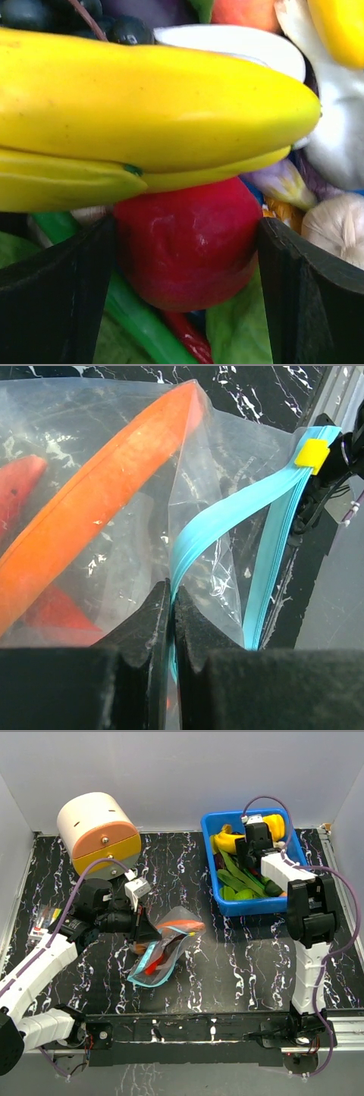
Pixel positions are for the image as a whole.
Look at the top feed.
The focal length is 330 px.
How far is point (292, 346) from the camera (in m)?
0.09
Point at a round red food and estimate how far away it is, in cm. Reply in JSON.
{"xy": [188, 242], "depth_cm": 12.6}
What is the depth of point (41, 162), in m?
0.07
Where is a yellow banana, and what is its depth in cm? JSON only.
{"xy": [88, 107], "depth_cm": 6.6}
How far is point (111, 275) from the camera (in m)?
0.14
